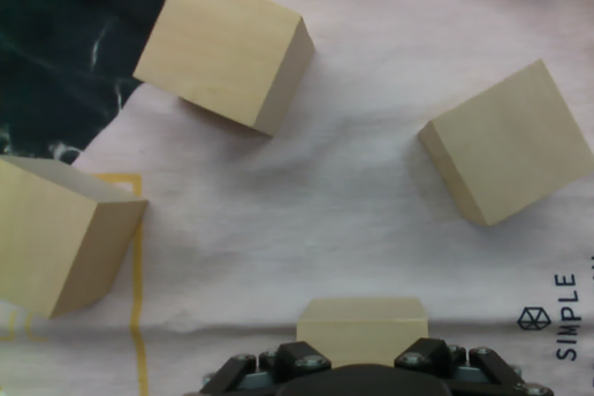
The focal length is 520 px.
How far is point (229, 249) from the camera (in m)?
0.302
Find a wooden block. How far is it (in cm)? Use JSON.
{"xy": [70, 216], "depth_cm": 24.5}
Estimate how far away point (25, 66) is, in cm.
30.0
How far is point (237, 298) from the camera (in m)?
0.302
